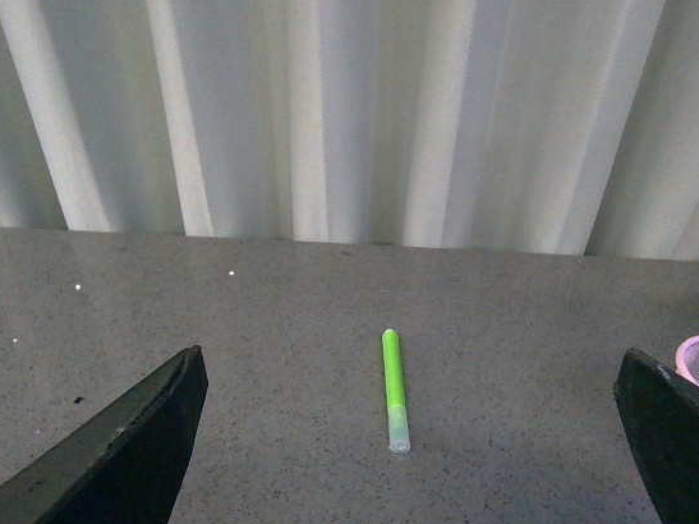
Determine whether pixel (145, 14) is positioned farther from the camera than pixel (156, 185).

no

Distance of pixel (417, 404) from the lens (centimeters)?

44.3

Pick the nearer of pixel (445, 272) and pixel (312, 3).

pixel (312, 3)

